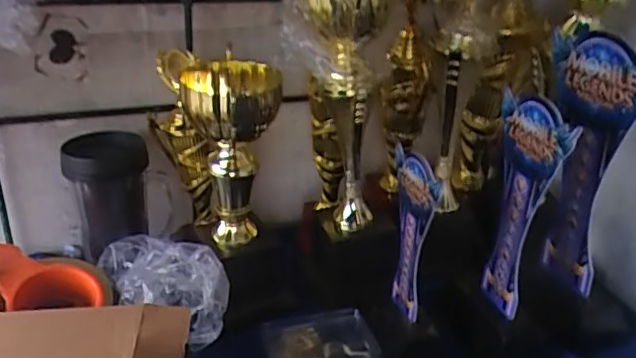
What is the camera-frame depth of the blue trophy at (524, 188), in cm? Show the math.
Edge pixels: (536, 96), (511, 319)
True size parallel to the image plane ≈ 21.3 cm
Size in the image = √((536 − 511)² + (319 − 96)²) = 224 px
Focal length ≈ 580 px
Depth = focal length × true size / size in the image = 580 × 21.3 / 224 = 55.2 cm
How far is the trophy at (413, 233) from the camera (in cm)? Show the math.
Edge pixels: (418, 153), (413, 322)
True size parallel to the image plane ≈ 16.2 cm
Size in the image = √((418 − 413)² + (322 − 153)²) = 169 px
Depth = focal length × true size / size in the image = 580 × 16.2 / 169 = 55.6 cm
